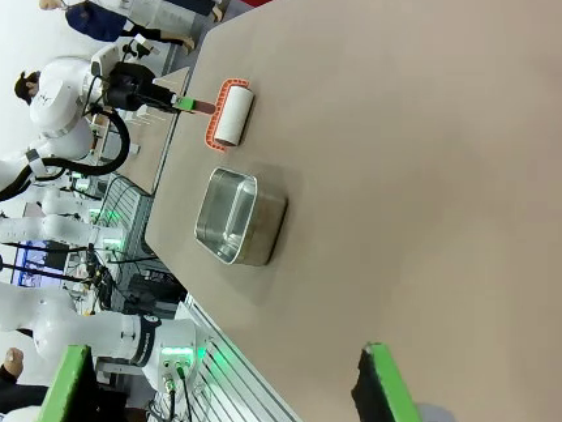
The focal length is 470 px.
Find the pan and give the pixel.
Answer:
[237, 216]

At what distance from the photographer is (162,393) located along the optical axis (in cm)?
120.3

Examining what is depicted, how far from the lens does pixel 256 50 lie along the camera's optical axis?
0.891 m

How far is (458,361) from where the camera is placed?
36.5cm

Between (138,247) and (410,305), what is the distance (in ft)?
5.998

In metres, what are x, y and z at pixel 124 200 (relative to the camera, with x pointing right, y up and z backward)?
(-0.820, 0.059, -2.397)

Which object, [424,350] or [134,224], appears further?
[134,224]

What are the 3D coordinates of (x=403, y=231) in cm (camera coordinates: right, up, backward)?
(12.2, -2.0, -46.0)

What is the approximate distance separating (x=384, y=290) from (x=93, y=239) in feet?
6.268

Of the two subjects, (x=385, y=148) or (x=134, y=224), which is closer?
(x=385, y=148)

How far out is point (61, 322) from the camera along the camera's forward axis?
925 millimetres

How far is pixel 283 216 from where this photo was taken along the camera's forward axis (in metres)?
0.658

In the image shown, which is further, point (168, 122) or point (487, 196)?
point (168, 122)

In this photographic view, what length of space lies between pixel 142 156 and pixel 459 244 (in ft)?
6.990

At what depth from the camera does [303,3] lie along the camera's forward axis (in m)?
0.768

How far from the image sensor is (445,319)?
0.389m

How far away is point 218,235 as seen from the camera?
2.562ft

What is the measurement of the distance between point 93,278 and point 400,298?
2.294 metres
